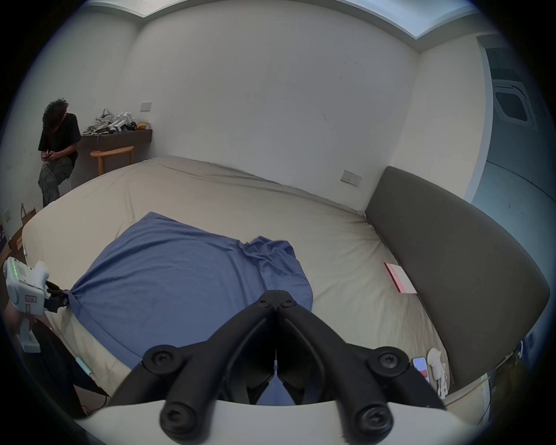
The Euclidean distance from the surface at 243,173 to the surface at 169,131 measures 0.909 m.
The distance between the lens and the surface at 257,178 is 1.285 m.
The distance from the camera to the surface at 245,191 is 1.015 m.
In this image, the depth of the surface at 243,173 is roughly 1.304 m.
